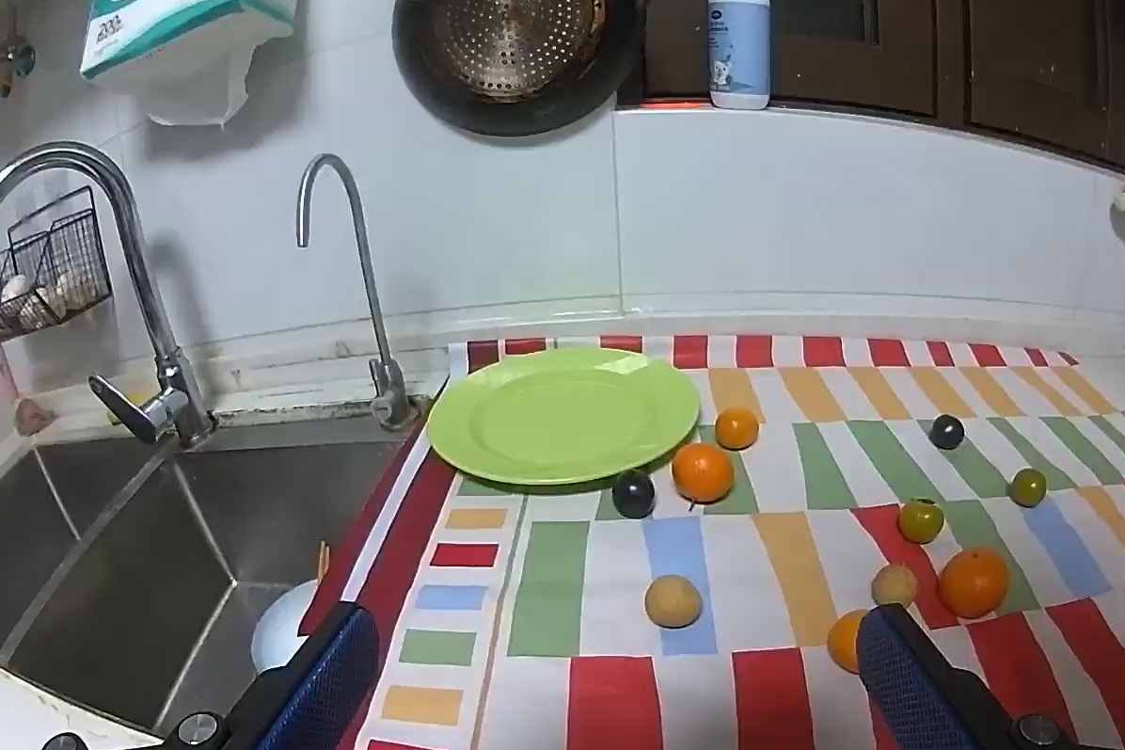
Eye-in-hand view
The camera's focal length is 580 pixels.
Q: Am I right that the smaller orange located at (700, 468) is wider than 6 cm?
A: Nope.
Q: What's the distance from my viewpoint to the green plate? Use centimetres. Tell me briefly.
A: Close to 47.5 cm.
